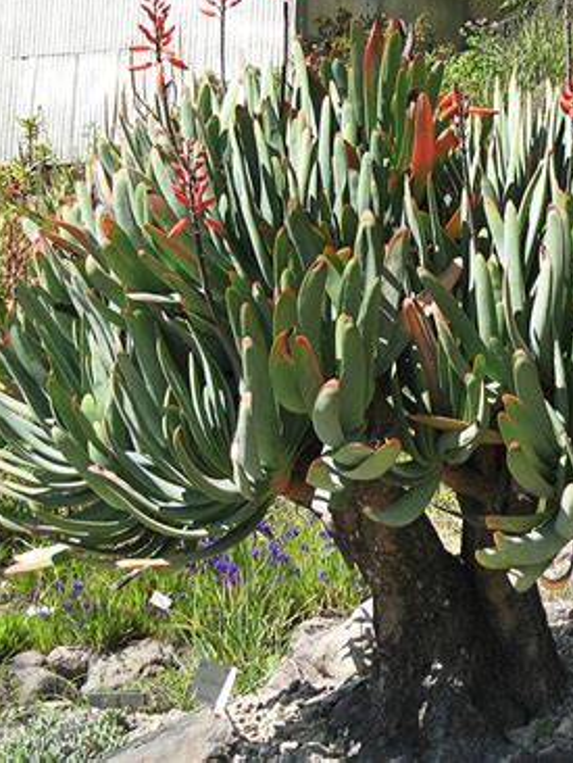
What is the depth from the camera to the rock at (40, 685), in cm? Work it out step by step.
Edges: (14, 694), (72, 684)
Physical span parallel to the image plane ≈ 21.7 cm
Span in pixels = √((72 − 14)² + (694 − 684)²) = 59 px
Focal length ≈ 1490 px
Depth = focal length × physical span / span in pixels = 1490 × 21.7 / 59 = 548.0 cm
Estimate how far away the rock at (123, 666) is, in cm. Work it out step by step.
Edges: (81, 688), (174, 648)
Physical span parallel to the image plane ≈ 38.7 cm
Span in pixels = √((174 − 81)² + (688 − 648)²) = 101 px
Depth = focal length × physical span / span in pixels = 1490 × 38.7 / 101 = 570.9 cm
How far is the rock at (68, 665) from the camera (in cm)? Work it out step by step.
Edges: (44, 661), (91, 661)
Physical span parallel to the image plane ≈ 17.9 cm
Span in pixels = 91 − 44 = 47 px
Depth = focal length × physical span / span in pixels = 1490 × 17.9 / 47 = 567.5 cm
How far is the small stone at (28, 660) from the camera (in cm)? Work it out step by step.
Edges: (11, 662), (44, 657)
Physical span parallel to the image plane ≈ 13.1 cm
Span in pixels = √((44 − 11)² + (662 − 657)²) = 33 px
Depth = focal length × physical span / span in pixels = 1490 × 13.1 / 33 = 591.5 cm
